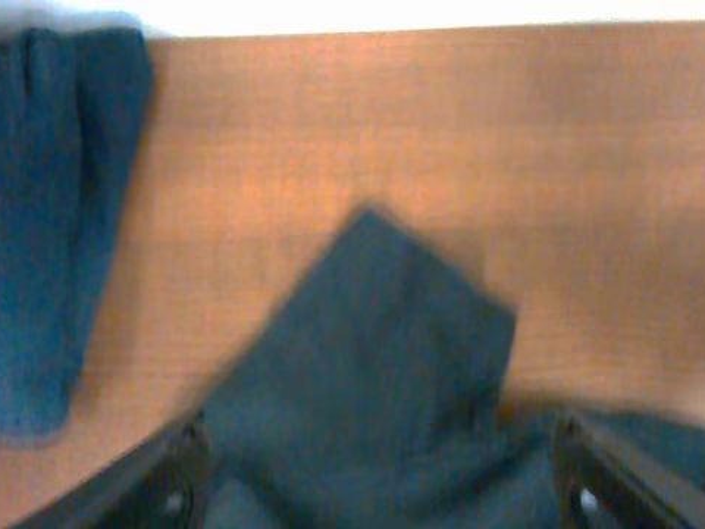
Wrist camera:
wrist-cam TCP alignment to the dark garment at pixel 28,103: left by 21.3 cm, up by 3.5 cm
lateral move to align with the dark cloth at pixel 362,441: left by 1.3 cm
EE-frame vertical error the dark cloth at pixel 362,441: down by 13.8 cm
